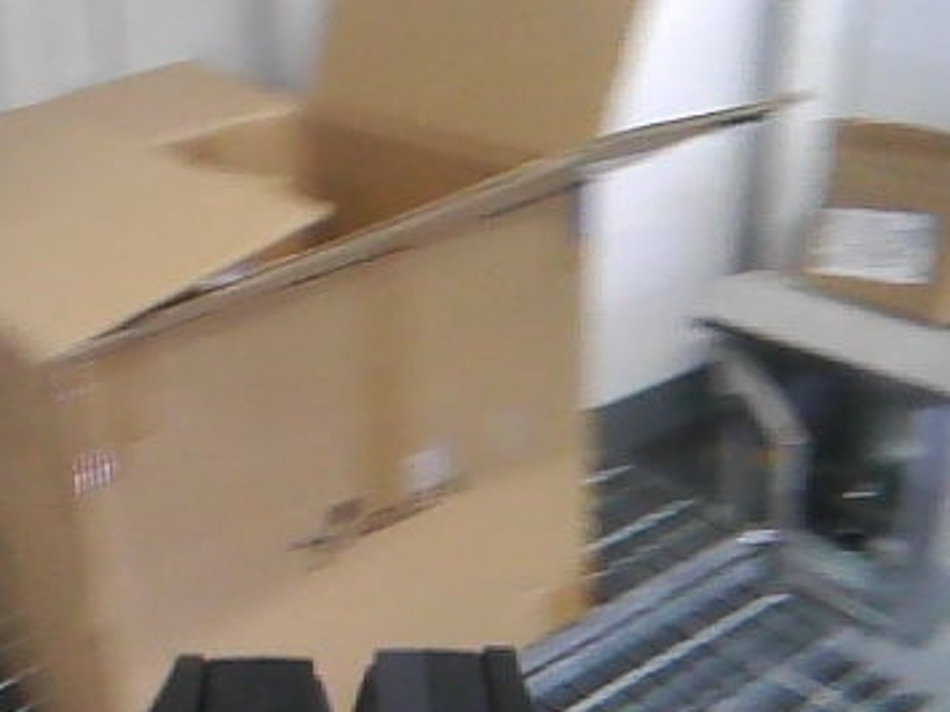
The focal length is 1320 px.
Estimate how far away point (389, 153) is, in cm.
131.2
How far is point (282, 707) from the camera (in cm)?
9.9
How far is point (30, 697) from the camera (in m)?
1.21
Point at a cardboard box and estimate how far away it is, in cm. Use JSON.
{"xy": [921, 215], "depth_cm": 145.2}
